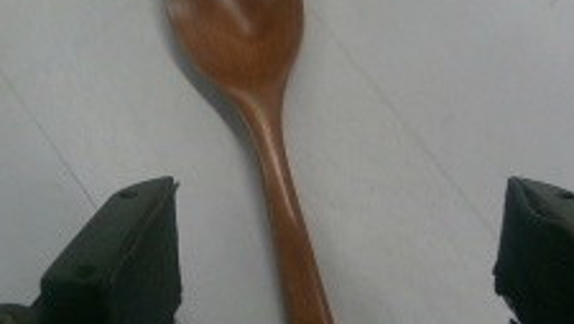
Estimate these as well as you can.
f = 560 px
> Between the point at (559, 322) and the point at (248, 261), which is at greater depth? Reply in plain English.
The point at (248, 261) is the farther one.
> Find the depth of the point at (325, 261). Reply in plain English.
Around 17.1 centimeters.
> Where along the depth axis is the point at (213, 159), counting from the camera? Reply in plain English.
Estimated at 17.5 centimeters.
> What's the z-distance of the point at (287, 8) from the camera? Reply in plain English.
17.0 centimeters, roughly.
